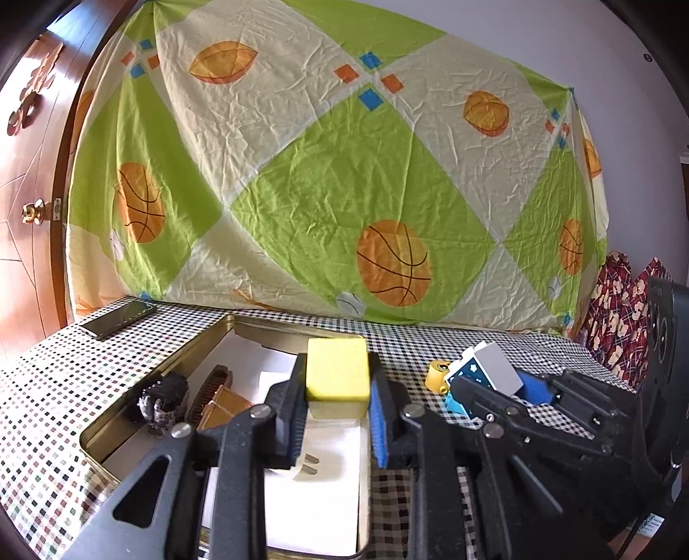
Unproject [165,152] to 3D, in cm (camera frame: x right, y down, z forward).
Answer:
(-33.0, -27.2, 37.1)

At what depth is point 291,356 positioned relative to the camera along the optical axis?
0.355 metres

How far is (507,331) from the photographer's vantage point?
0.551m

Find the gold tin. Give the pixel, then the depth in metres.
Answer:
(128, 413), 0.148 metres

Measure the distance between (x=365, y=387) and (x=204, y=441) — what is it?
0.199ft

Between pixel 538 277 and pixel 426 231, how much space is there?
0.352m

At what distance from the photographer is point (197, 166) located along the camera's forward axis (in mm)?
395

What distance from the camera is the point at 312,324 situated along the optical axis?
1.570ft

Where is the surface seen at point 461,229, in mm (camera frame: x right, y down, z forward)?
(246, -128, 469)

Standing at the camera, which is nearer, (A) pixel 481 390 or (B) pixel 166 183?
(A) pixel 481 390

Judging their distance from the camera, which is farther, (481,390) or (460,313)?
(460,313)

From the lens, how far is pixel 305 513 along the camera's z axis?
13.4cm

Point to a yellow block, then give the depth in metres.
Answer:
[338,372], 0.098 metres

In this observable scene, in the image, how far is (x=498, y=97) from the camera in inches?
15.57

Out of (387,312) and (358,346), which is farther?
(387,312)

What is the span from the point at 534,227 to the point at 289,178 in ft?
1.826

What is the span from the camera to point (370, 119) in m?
0.395

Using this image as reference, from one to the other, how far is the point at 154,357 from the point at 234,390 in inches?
5.40

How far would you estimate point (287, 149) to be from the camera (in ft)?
1.300
